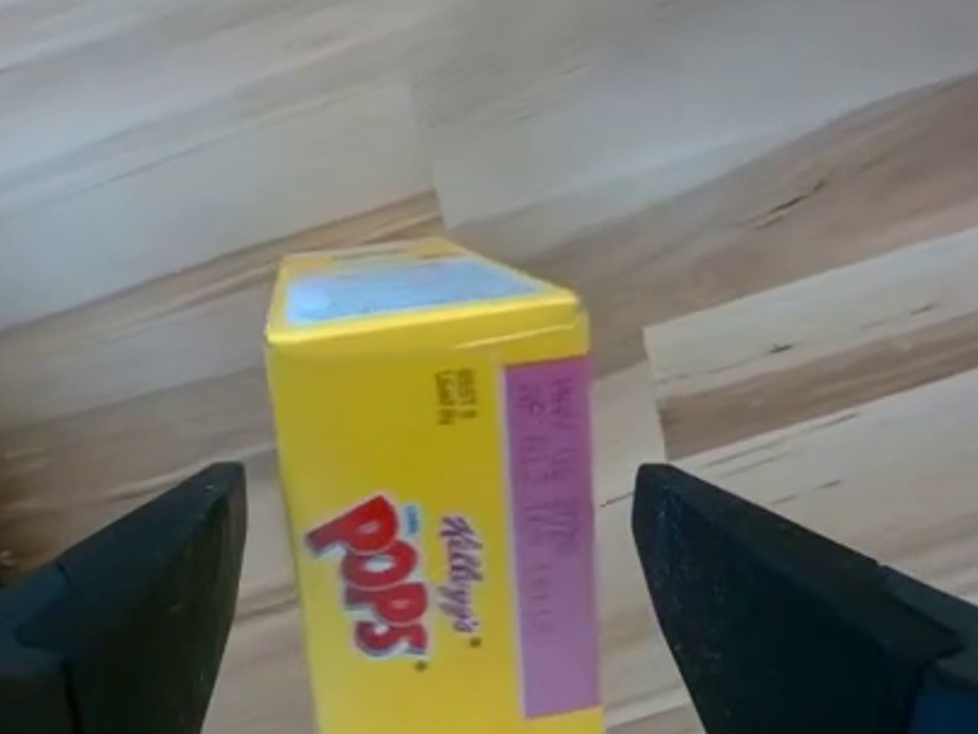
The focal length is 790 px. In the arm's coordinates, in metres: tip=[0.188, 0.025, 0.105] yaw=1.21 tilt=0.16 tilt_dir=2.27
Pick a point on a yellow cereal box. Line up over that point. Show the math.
Yellow cereal box: pixel (433, 505)
Spot straight below the gripper: (448, 495)
Gap right in the image ≈ -0.002 m
Gap up in the image ≈ -0.001 m
Image right, in the arm's axes = (cos(yaw), sin(yaw)) = (cos(1.21), sin(1.21)) = (0.353, 0.936)
Image up, in the arm's axes = (-sin(yaw), cos(yaw)) = (-0.936, 0.353)
Move = gap right · image right + gap up · image up = -0.002 · (0.353, 0.936) + (-0.001) · (-0.936, 0.353) = (0.000, -0.002) m
New position = tip + move = (0.188, 0.025) + (0.000, -0.002) = (0.188, 0.023) m
Length of the move = √(0.000² + (-0.002)²) = 0.002 m
Lined up already (within 0.02 m)? 0.002 < 0.02, so yes
